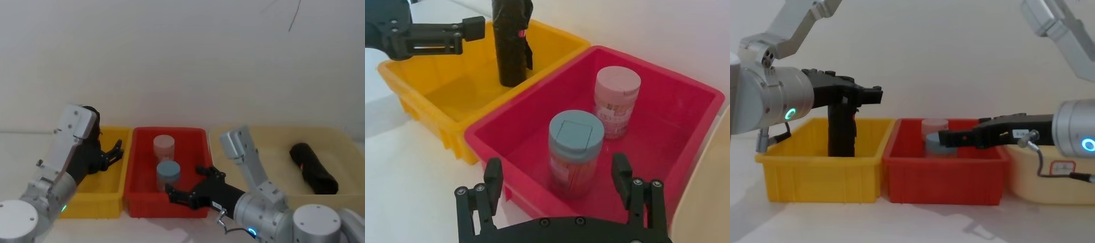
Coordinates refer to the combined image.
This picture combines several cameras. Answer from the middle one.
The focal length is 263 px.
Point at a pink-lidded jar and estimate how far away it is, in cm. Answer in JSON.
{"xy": [617, 97], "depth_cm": 28.3}
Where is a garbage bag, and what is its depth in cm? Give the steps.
Position in the image: (510, 27)
Endpoints: (494, 29), (526, 28)
Apparent span = √((526 - 494)² + (29 - 28)²) = 32 px
Real span ≈ 4.5 cm
Distance from the camera = focal length · real span / apparent span = 263 · 4.5 / 32 = 37.0 cm
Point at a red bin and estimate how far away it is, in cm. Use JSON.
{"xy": [667, 77], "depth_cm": 32.6}
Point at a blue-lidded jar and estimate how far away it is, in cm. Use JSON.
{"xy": [575, 147], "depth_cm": 21.6}
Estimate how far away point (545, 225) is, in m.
0.110
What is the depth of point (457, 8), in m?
0.651
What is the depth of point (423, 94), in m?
0.388
